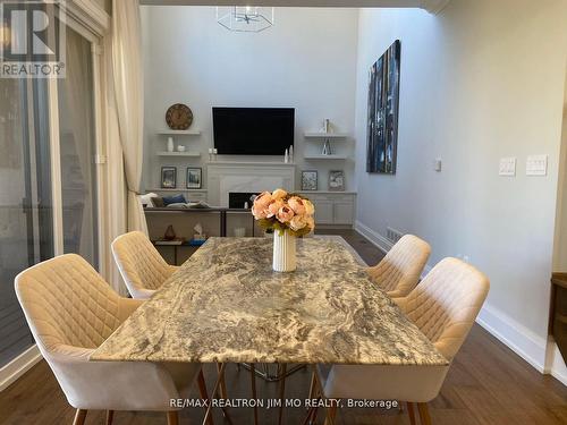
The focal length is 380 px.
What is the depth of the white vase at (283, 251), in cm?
170.8
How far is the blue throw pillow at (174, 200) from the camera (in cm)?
567.8
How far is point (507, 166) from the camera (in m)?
2.644
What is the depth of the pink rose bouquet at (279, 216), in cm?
167.8
